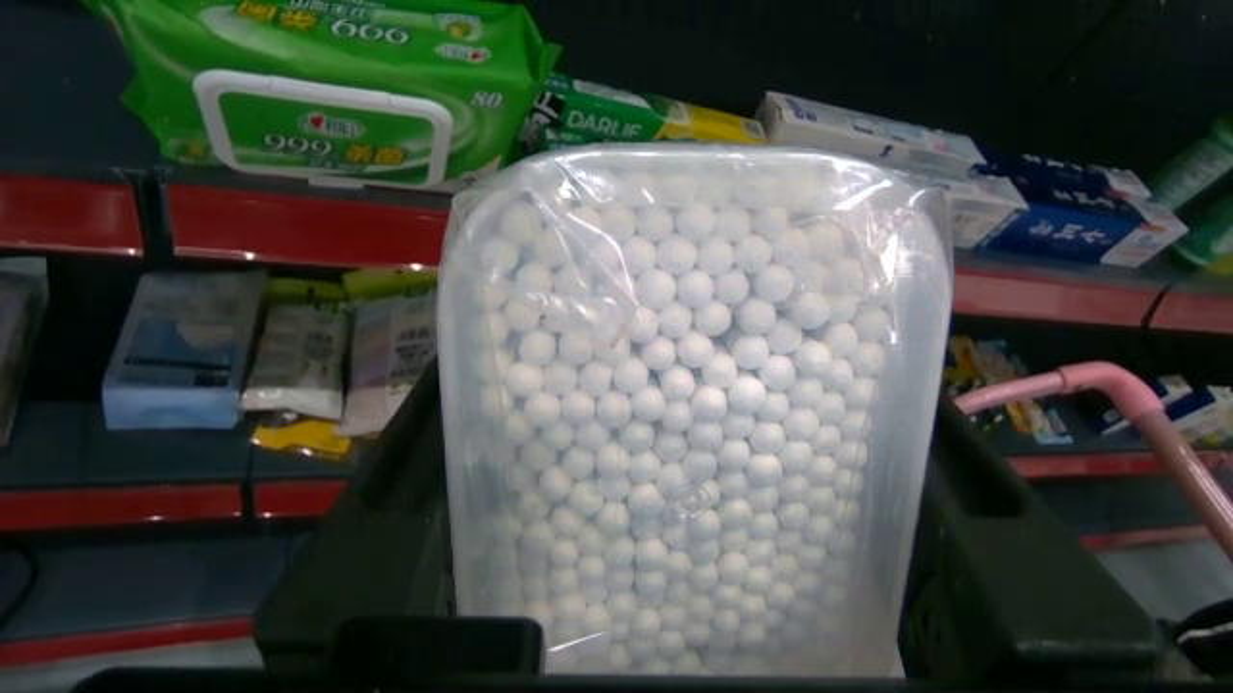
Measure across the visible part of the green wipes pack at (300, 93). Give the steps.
Actual size: about 22.0 cm
Opposite edges: (126, 93), (538, 93)
Apparent size = 538 - 126 = 412 px
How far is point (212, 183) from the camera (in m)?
0.35
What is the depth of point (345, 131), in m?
0.32
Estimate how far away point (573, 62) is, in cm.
59.0
